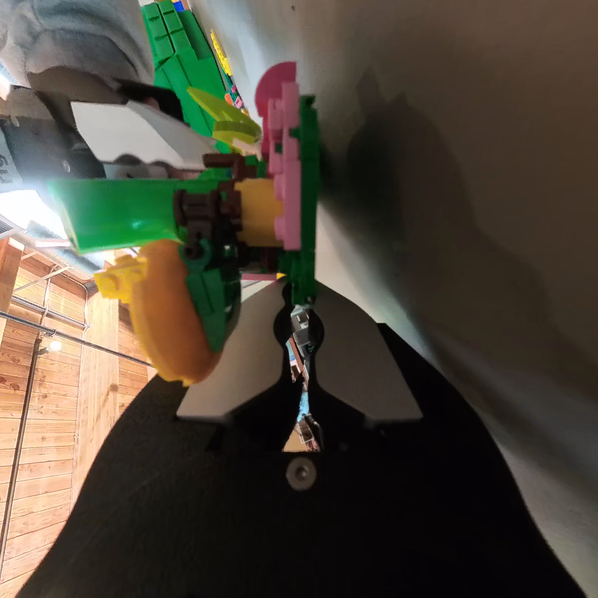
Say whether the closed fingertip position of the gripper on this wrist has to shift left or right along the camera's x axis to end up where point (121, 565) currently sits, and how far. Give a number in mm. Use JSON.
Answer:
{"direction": "left", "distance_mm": 28}

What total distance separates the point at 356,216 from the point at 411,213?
36mm

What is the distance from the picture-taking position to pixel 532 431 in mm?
50

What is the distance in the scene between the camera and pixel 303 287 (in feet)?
0.265

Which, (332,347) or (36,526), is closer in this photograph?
(332,347)

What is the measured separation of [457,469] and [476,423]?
15 mm

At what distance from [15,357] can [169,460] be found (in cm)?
370.3

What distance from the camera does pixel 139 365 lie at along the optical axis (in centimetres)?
418.1

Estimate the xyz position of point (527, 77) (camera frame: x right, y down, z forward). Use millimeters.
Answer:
(26, -26, 29)

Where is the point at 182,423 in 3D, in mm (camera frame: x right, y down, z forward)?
(-29, 31, 62)

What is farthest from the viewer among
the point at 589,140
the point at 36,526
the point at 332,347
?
the point at 36,526

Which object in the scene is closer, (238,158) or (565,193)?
(565,193)

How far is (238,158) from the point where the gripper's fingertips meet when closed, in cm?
7.1

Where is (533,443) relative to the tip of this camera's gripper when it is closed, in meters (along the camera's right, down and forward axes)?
(0.047, 0.039, -0.093)

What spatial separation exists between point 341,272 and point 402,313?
6.6 cm

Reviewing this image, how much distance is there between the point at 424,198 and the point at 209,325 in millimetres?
56

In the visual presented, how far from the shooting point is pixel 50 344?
107.48 inches

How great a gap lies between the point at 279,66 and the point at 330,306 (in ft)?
0.266

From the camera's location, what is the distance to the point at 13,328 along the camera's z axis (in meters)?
2.545

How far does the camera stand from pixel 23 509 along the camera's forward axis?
210.0 cm

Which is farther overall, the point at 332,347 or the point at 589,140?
the point at 332,347

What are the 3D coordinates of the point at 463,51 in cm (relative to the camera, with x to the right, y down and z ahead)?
(2.3, -3.4, 3.4)

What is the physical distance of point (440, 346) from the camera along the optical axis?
0.236 feet

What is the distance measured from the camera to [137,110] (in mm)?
126

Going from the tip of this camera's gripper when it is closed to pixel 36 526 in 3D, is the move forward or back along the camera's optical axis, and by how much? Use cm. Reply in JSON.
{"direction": "forward", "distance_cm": 199.5}

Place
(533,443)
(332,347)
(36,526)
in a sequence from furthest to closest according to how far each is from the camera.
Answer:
(36,526)
(332,347)
(533,443)

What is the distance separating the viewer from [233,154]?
90mm
